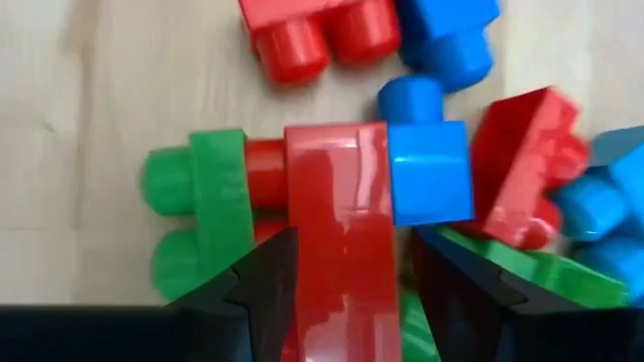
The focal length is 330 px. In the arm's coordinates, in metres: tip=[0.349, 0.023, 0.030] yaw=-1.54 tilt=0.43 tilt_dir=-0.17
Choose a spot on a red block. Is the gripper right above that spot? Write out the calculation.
Red block: at (336, 217)
Spot straight below the gripper: (352, 236)
Error right in the image ≈ -0.006 m
Error up in the image ≈ 0.007 m
Image right, in the arm's axes = (cos(yaw), sin(yaw)) = (cos(-1.54), sin(-1.54)) = (0.031, -1.000)
Image up, in the arm's axes = (-sin(yaw), cos(yaw)) = (1.000, 0.031)
Move = error right × image right + error up × image up = -0.006 × (0.031, -1.000) + 0.007 × (1.000, 0.031) = (0.007, 0.006) m
Goal = tip + move = (0.349, 0.023) + (0.007, 0.006) = (0.356, 0.029) m
Length of the move = √(0.007² + 0.006²) = 0.009 m
Lined up (within 0.02 m)? 0.009 < 0.02, so yes
